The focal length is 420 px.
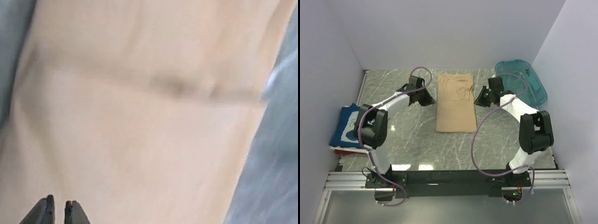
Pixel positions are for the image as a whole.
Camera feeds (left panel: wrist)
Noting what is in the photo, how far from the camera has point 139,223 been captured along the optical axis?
29.4 cm

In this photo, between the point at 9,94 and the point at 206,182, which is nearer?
the point at 9,94

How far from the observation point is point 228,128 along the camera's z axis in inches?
12.96

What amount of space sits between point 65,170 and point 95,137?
2.6cm

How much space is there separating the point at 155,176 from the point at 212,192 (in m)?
0.08

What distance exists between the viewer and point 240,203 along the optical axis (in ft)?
1.41

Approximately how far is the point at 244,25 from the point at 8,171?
0.655ft

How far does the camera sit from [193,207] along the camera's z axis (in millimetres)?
333

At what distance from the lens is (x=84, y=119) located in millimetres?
231

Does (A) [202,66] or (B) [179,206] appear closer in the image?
(A) [202,66]

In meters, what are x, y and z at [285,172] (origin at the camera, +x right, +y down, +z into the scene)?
(0.148, 0.068, 0.480)

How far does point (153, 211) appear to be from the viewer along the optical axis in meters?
0.30

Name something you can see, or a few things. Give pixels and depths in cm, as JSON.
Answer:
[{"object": "tan cloth", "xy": [141, 93], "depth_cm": 25.4}]

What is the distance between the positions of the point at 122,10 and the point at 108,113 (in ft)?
0.19

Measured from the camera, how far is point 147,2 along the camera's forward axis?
0.818 feet

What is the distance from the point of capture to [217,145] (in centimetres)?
32.4

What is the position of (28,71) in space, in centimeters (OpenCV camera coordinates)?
(-6.1, -2.1, 20.8)

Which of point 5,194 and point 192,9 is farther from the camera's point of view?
point 192,9
